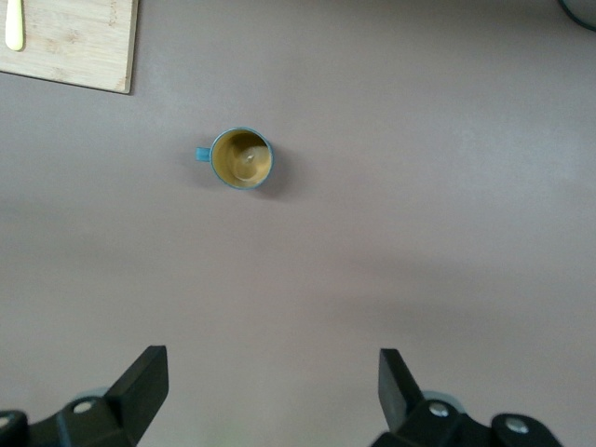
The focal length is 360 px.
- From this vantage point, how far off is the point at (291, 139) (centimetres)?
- The camera is 56.3 centimetres from the point at (291, 139).
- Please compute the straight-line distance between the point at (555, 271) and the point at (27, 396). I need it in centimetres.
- About 94.7 centimetres, straight-line.
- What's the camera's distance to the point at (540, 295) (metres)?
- It's 0.614 metres away.
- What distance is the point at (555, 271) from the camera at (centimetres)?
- The depth is 60.6 centimetres.
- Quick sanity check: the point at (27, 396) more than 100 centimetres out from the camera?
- No.
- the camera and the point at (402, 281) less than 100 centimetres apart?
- Yes.
